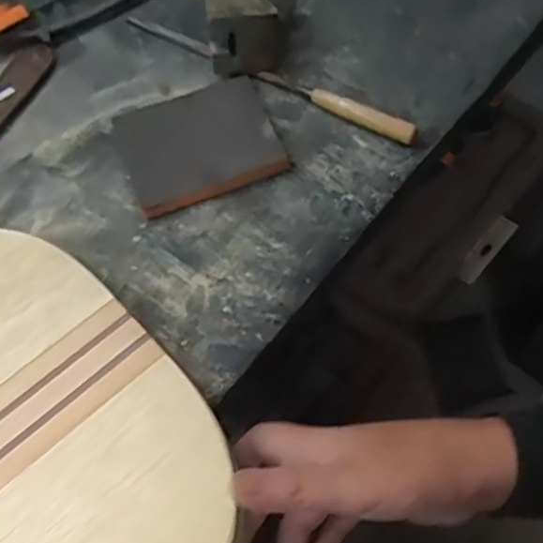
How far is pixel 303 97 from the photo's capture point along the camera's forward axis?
52.1 centimetres

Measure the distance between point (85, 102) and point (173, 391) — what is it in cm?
29.4

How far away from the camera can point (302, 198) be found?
480 mm

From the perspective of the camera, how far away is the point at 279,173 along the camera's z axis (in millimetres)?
488

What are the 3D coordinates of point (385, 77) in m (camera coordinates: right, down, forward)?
(0.097, -0.163, 0.531)

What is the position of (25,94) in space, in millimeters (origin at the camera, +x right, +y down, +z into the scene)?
(-212, -151, 554)

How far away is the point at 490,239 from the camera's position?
0.912 metres

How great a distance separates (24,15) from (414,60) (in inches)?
13.29

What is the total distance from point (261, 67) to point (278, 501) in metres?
0.367

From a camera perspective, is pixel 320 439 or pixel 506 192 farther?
pixel 506 192

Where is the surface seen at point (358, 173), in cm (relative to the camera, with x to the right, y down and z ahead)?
(6.8, -7.6, 48.2)

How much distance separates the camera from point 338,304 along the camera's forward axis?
0.813 m

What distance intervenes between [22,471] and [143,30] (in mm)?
402

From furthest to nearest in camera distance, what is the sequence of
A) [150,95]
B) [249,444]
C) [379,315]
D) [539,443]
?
[379,315] > [150,95] > [249,444] > [539,443]

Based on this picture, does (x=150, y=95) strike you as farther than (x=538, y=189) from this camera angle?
No

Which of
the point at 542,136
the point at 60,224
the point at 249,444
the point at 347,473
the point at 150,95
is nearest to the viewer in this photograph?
the point at 347,473

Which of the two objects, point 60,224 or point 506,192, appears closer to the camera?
point 60,224

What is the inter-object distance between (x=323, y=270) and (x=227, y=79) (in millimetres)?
195

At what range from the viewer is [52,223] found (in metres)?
0.491

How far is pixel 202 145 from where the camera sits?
48.7 cm

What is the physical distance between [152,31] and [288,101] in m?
0.152

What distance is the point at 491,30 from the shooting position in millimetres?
547

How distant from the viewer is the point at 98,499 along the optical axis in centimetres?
34.5
